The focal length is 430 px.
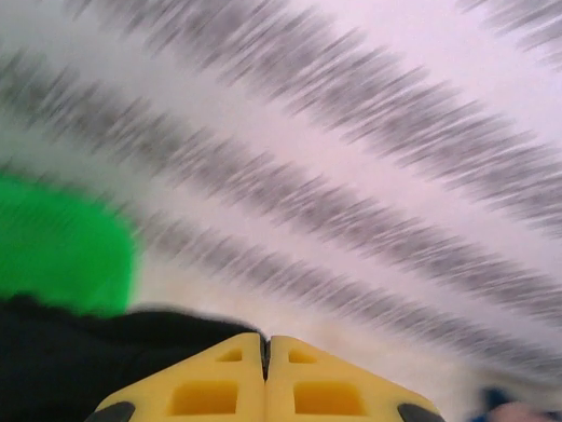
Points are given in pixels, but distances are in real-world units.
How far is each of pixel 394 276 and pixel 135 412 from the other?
1.667 ft

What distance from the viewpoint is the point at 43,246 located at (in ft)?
1.460

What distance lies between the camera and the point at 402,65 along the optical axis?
32.3 centimetres

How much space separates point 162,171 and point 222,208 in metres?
0.077

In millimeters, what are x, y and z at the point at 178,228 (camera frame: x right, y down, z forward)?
(-116, 19, 477)

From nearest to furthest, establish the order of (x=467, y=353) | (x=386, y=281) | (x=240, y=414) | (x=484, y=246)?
(x=240, y=414)
(x=484, y=246)
(x=386, y=281)
(x=467, y=353)

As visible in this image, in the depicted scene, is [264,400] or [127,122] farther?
[127,122]

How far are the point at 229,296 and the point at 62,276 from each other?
214 millimetres

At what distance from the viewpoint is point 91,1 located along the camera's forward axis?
11.33 inches

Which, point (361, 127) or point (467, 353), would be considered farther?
point (467, 353)

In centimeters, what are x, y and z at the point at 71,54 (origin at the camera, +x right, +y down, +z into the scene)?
(-16.3, -12.2, 31.9)

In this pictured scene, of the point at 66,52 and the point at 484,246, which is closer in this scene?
the point at 66,52

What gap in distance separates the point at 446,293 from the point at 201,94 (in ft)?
1.347

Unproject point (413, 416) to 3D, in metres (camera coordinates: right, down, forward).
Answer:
(0.019, 0.029, 0.062)

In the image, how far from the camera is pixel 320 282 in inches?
21.75

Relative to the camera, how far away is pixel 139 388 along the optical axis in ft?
0.221

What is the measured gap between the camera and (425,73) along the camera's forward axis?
1.075ft

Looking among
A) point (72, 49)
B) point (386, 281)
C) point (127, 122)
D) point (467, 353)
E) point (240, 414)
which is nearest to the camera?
point (240, 414)

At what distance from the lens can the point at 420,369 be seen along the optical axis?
677 mm

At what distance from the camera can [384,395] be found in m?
0.067

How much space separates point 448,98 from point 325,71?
4.06 inches

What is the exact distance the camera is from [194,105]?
1.155 feet

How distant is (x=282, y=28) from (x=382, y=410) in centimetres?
28.8
